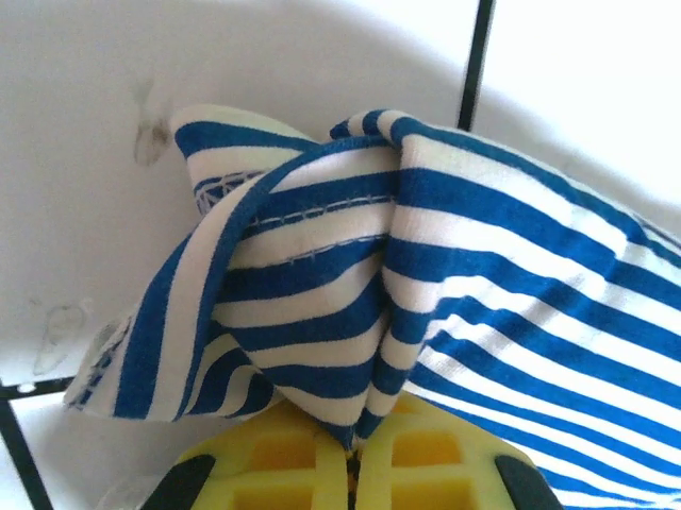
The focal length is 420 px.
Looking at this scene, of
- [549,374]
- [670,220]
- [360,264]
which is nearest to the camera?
[360,264]

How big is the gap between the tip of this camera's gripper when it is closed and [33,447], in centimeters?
7.1

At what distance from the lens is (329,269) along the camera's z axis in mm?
64

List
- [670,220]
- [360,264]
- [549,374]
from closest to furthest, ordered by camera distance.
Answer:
1. [360,264]
2. [549,374]
3. [670,220]

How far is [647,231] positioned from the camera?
0.284 ft

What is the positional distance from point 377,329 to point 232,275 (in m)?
0.025

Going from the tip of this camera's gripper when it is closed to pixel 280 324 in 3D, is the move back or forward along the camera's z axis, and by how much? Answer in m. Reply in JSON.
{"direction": "back", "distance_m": 0.026}

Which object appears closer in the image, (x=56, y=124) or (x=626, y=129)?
(x=56, y=124)

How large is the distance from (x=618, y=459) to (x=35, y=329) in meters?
0.135

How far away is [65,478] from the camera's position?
101 millimetres

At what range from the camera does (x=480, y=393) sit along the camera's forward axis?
89 millimetres

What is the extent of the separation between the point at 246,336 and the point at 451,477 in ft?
0.123

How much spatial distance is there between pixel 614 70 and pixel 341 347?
8.9cm

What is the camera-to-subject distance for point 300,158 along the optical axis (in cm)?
6.4

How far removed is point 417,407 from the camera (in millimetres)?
81

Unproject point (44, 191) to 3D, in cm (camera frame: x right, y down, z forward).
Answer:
(-5.1, -1.1, 7.2)

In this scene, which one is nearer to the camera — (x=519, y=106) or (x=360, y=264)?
(x=360, y=264)

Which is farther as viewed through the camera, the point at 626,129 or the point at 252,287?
the point at 626,129

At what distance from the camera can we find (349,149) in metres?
0.065

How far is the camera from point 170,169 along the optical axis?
0.077 metres

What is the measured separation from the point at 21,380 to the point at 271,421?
2.18 inches

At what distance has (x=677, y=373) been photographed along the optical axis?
3.58 inches

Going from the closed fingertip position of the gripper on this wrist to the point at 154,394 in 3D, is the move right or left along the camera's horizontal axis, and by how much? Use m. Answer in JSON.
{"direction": "left", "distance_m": 0.031}

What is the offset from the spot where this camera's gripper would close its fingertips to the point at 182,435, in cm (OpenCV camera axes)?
(-4.1, 1.1, 1.2)

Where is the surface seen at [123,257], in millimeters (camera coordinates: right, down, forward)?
(-42, 0, 81)

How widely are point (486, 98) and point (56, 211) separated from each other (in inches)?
3.41

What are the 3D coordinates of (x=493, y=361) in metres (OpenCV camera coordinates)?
(0.032, 0.021, 0.085)
